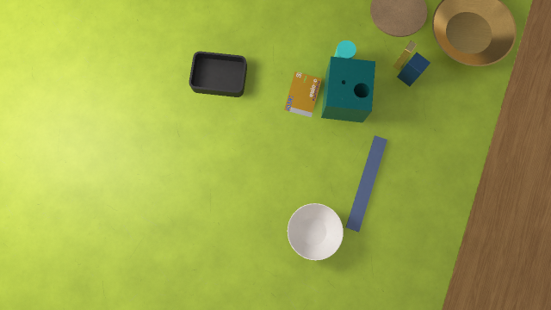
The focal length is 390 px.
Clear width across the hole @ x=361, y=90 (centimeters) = 2.5
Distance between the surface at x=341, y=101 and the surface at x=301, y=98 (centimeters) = 8.9
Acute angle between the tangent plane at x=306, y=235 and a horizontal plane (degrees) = 1
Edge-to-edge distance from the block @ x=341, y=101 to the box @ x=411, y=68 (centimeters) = 5.3
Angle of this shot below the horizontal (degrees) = 78
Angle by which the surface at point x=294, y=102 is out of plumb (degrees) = 82
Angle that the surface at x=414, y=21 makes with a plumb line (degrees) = 90
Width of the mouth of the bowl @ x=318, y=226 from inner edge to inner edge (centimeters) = 8.5
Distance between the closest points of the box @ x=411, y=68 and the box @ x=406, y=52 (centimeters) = 0.5
